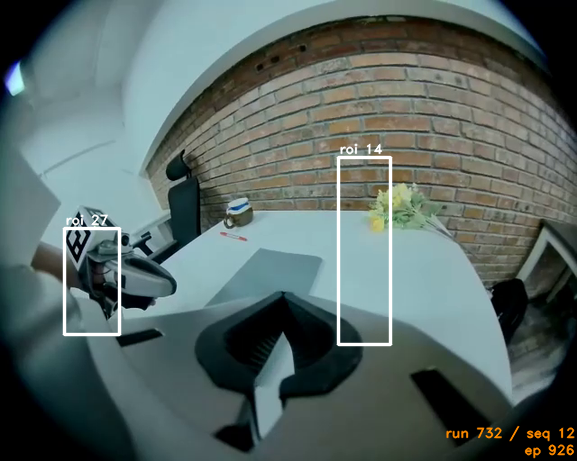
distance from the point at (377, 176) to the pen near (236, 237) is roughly 53.2 cm
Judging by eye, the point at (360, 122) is 35.8 cm from the camera.
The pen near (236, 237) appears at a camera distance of 42.4 cm.
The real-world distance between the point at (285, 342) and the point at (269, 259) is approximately 17.4 cm.
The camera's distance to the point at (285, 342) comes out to 14.6 cm.
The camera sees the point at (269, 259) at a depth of 29.7 cm.
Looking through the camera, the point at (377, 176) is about 42.3 cm away.
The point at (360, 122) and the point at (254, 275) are 55.6 cm apart.
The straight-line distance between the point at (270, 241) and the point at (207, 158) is 77.1 cm.
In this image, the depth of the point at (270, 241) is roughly 36.5 cm.
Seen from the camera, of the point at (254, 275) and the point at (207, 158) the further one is the point at (207, 158).
